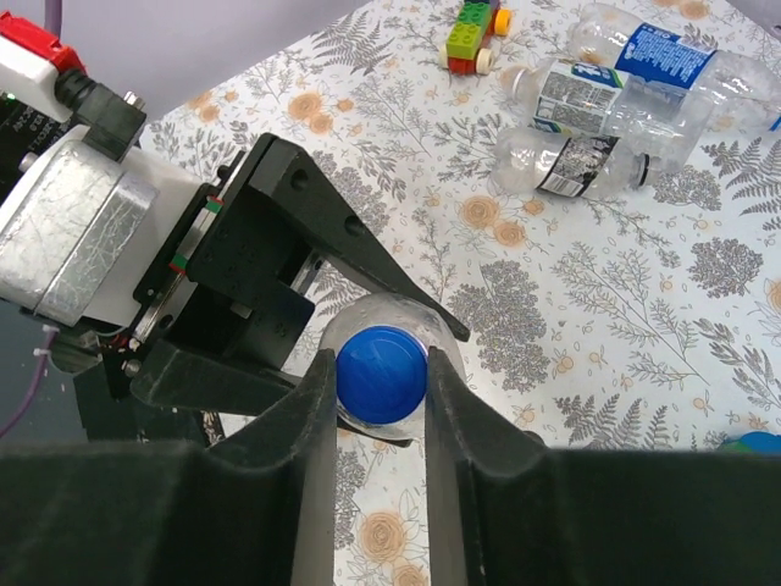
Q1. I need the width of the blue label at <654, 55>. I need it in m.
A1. Around 0.045 metres

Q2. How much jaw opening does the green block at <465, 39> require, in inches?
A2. Around 1.4 inches

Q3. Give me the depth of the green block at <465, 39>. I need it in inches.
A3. Around 21.1 inches

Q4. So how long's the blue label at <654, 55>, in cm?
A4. Around 7.4 centimetres

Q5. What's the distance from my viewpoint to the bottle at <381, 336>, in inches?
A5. Around 5.8 inches

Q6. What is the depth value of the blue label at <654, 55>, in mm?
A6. Around 464 millimetres

